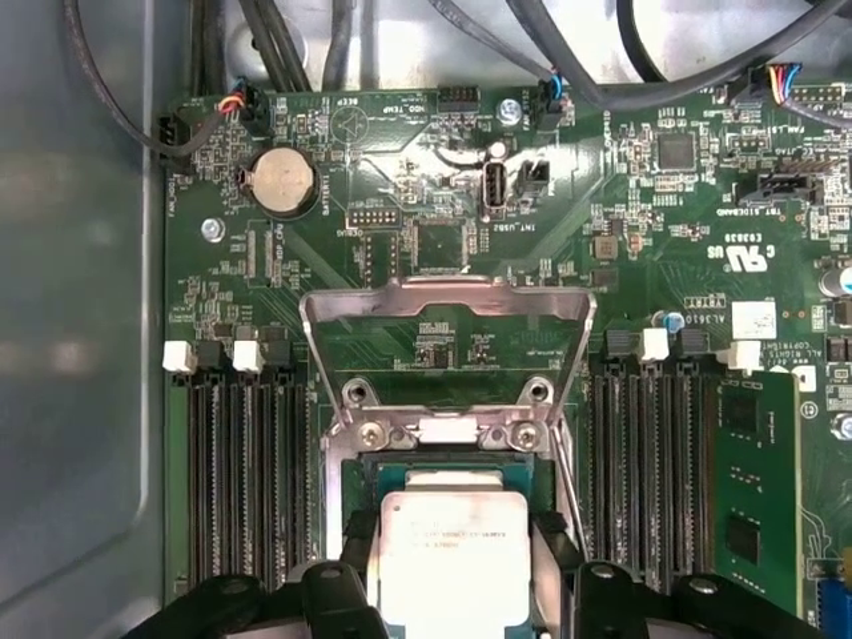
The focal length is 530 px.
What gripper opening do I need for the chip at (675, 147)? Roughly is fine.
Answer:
11 mm
